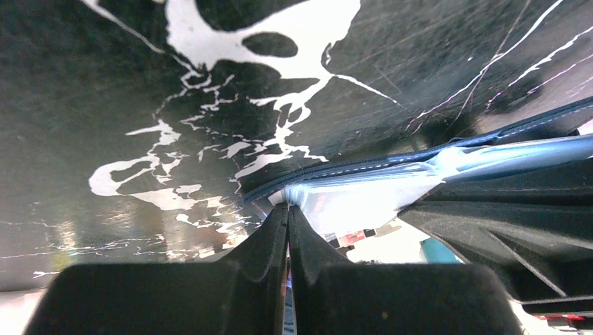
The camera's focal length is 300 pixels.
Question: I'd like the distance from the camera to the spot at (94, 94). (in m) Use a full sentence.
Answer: The camera is separated from the spot at (94, 94) by 0.043m.

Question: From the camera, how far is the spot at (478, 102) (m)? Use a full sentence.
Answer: Along the camera's viewing axis, the spot at (478, 102) is 0.109m out.

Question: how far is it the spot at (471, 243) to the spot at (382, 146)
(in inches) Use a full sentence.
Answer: The 3D distance between the spot at (471, 243) and the spot at (382, 146) comes to 3.2in.

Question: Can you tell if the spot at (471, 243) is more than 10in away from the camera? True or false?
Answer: False.

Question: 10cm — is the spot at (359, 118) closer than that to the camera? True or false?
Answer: True.

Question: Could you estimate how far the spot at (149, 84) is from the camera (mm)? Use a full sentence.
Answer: The depth of the spot at (149, 84) is 45mm.

